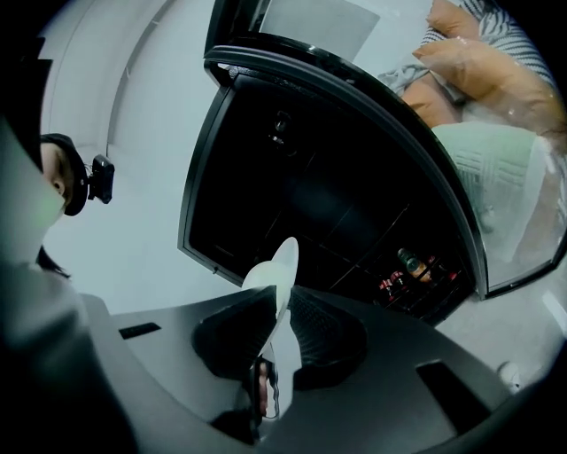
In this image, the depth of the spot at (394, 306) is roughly 40.8 centimeters.
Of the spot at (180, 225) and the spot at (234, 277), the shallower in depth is the spot at (180, 225).
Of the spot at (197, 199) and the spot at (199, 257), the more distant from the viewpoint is the spot at (199, 257).
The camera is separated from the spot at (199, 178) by 17.6 centimeters.
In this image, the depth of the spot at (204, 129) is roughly 14.7 centimeters.
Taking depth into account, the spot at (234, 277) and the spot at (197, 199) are 17.5 centimeters apart.
